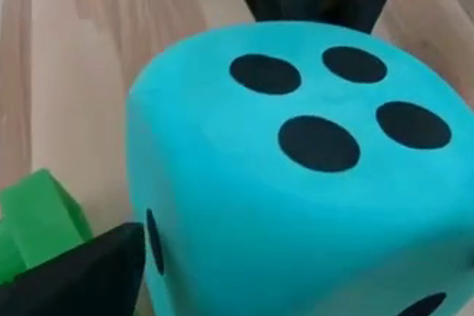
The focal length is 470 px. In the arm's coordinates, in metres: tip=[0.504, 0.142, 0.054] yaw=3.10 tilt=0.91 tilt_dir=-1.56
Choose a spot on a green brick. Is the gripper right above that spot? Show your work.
Green brick: pixel (22, 238)
Where the gripper would land: (313, 243)
Error right in the picture ~ -0.093 m
Error up in the picture ~ 0.017 m
Picture right, in the arm's axes = (cos(yaw), sin(yaw)) = (cos(3.10), sin(3.10)) = (-0.999, 0.042)
Picture up, in the arm's axes = (-sin(yaw), cos(yaw)) = (-0.042, -0.999)
Move = error right * picture right + error up * picture up = -0.093 * (-0.999, 0.042) + 0.017 * (-0.042, -0.999) = (0.092, -0.021) m
Target = tip + move = (0.504, 0.142) + (0.092, -0.021) = (0.596, 0.121) m
Distance to move = sqrt(0.092**2 + (-0.021)**2) = 0.094 m
Lined up (within 0.02 m)? 0.094 >= 0.02, so no
